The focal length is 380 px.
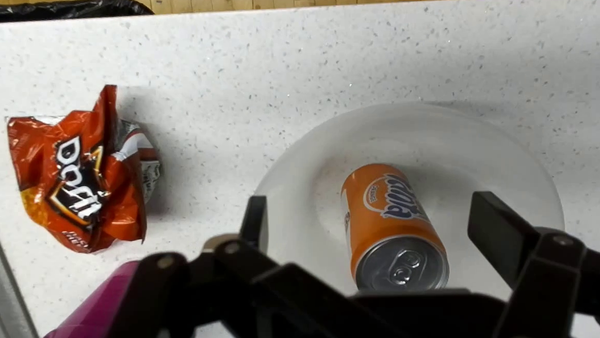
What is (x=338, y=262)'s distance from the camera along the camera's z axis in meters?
0.34

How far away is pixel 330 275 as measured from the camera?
13.03 inches

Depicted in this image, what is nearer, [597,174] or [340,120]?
[340,120]

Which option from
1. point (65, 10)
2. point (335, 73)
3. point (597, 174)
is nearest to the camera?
point (335, 73)

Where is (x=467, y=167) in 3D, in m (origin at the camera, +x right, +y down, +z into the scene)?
(0.135, -0.001, 0.305)

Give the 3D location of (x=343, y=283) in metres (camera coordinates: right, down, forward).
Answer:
(0.038, 0.102, 0.335)

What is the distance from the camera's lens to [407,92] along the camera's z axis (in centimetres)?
28.3

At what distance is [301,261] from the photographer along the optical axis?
12.49 inches

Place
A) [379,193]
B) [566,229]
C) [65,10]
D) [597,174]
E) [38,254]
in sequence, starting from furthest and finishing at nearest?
[65,10] > [38,254] > [566,229] > [597,174] > [379,193]

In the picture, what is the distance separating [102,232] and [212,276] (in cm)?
21.5

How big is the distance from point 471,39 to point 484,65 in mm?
22

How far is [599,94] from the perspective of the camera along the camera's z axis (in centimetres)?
27.9

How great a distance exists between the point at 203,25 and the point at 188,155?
102mm

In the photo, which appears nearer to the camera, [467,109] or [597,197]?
[467,109]

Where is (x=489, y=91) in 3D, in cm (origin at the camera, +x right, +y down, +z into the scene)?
(14.1, -5.7, 28.1)

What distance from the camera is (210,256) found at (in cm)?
11.6

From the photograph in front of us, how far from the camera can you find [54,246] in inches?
13.75

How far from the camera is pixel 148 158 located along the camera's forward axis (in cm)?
28.7

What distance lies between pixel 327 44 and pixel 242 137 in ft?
0.32

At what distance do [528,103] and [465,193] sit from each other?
0.273 ft

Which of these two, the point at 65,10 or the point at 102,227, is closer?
the point at 102,227

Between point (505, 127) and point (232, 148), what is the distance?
0.21 meters

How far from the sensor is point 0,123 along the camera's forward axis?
0.30 m
